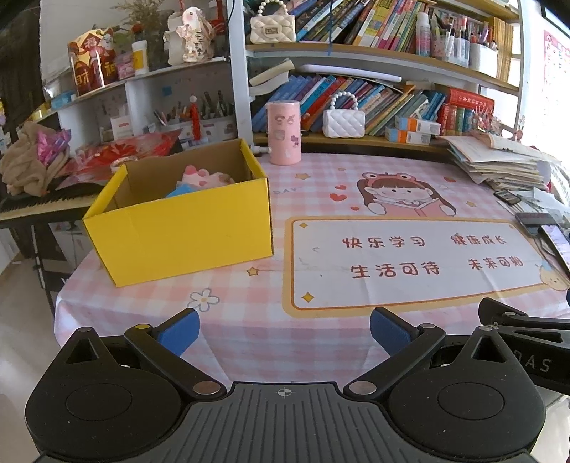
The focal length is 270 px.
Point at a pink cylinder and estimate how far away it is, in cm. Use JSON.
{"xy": [284, 133], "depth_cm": 61.4}
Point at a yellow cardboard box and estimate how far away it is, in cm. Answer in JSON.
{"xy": [185, 228], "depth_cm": 30.2}
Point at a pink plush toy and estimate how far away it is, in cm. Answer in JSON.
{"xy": [205, 177], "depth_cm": 44.9}
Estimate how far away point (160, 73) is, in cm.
71.5
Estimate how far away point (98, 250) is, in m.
0.286
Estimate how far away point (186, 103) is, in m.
0.918
